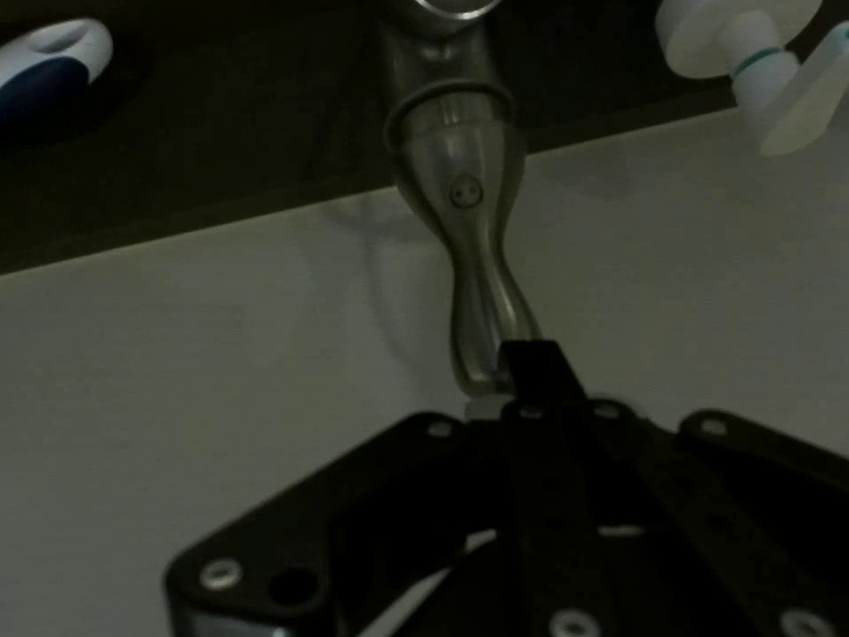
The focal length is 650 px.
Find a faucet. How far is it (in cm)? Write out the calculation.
Location: (453, 141)
Edge pixels: (407, 201), (519, 183)
Apparent size = √((519 - 407)² + (201 - 183)²) = 113 px
Real size ≈ 3.9 cm
Depth = focal length × real size / apparent size = 650 × 3.9 / 113 = 22.4 cm
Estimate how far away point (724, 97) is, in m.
0.329
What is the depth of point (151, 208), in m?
0.354
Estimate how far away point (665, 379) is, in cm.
33.2
